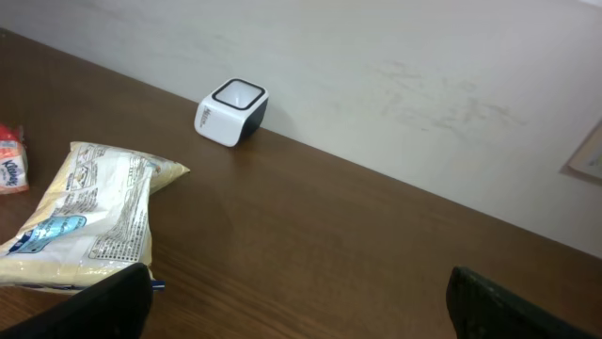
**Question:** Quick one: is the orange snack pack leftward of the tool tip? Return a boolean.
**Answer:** True

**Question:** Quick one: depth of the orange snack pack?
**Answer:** 31 centimetres

